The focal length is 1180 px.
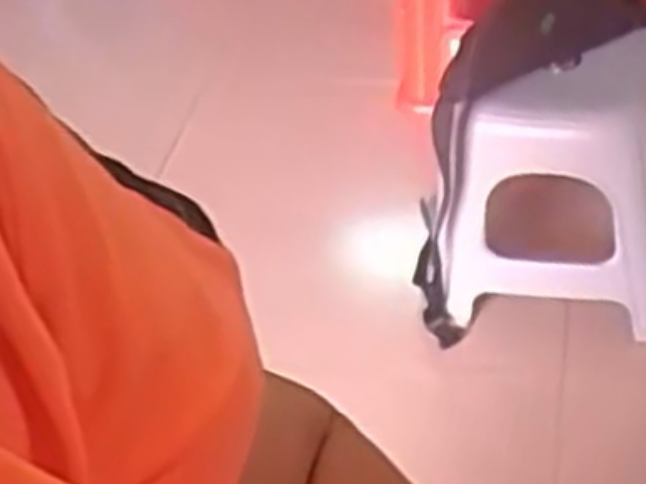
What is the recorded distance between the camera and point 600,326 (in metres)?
1.406

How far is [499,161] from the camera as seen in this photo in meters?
1.295

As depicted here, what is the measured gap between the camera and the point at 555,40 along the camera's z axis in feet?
4.329

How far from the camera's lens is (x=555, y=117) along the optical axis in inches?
50.06

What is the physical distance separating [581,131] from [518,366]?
34.4 centimetres

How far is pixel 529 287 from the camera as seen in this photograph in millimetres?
1392

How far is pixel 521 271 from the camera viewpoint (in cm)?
137.6

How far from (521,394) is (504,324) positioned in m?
0.091

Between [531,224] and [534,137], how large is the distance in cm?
11.4

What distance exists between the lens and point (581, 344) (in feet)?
4.643

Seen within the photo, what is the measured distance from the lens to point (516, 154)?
4.220 ft

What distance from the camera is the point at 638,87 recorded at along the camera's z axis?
129.0 centimetres

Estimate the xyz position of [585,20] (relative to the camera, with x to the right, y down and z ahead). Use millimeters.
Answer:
(293, -250, 1300)

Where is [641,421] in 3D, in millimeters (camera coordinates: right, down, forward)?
(375, 214, 1363)

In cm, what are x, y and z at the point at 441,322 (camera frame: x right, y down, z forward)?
(14.8, 10.1, 147.7)

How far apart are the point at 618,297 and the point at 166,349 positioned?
1.172 metres
